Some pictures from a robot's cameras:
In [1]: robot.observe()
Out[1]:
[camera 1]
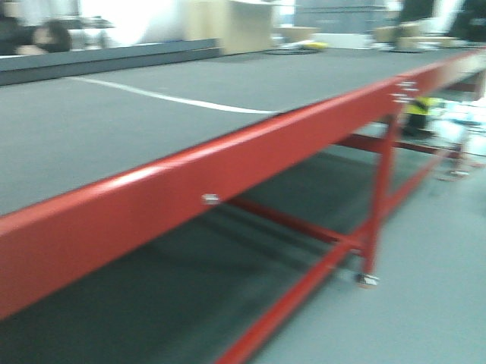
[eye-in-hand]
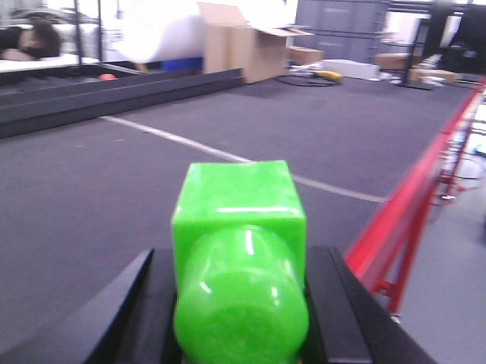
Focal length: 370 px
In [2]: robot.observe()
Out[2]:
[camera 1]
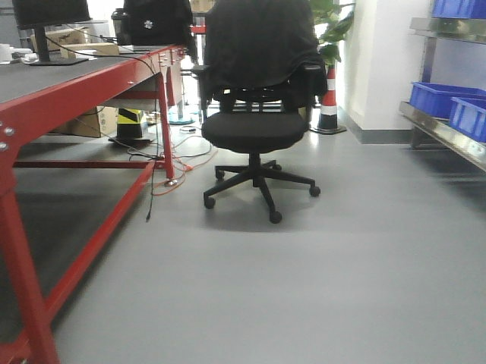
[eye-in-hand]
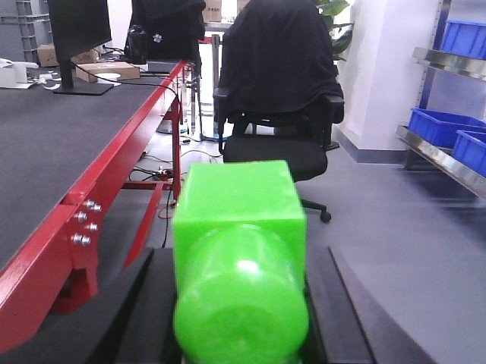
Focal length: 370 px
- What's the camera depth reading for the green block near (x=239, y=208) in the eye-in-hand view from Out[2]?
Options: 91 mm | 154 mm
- 91 mm
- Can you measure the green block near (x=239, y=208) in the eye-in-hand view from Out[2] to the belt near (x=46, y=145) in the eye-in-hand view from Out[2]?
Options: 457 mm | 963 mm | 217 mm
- 963 mm
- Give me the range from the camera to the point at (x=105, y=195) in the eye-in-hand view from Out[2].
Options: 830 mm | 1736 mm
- 830 mm
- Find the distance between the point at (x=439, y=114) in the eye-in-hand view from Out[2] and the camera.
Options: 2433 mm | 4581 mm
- 2433 mm
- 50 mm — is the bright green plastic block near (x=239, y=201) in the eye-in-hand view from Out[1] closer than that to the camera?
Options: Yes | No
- No
